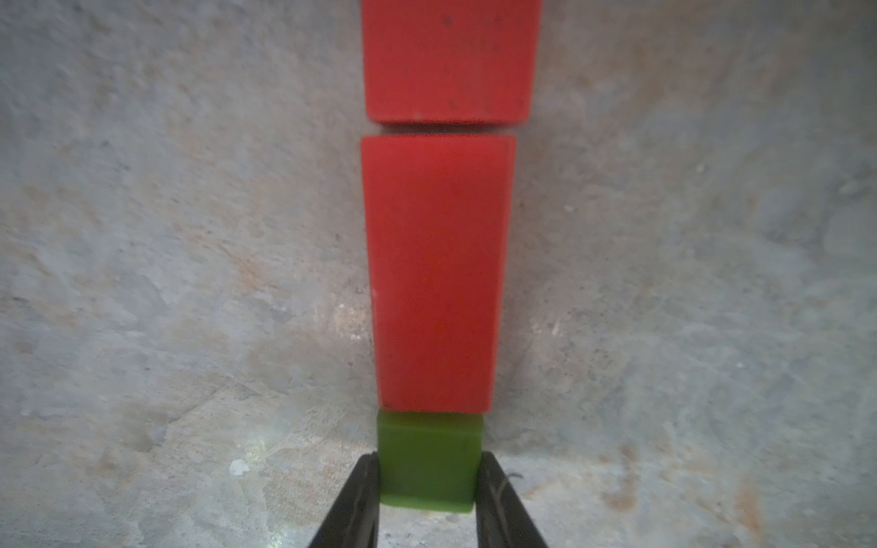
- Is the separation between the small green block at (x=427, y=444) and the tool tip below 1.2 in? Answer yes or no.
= yes
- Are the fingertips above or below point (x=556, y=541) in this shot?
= above
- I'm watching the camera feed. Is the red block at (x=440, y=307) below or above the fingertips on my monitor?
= above
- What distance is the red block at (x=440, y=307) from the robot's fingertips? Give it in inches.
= 2.1
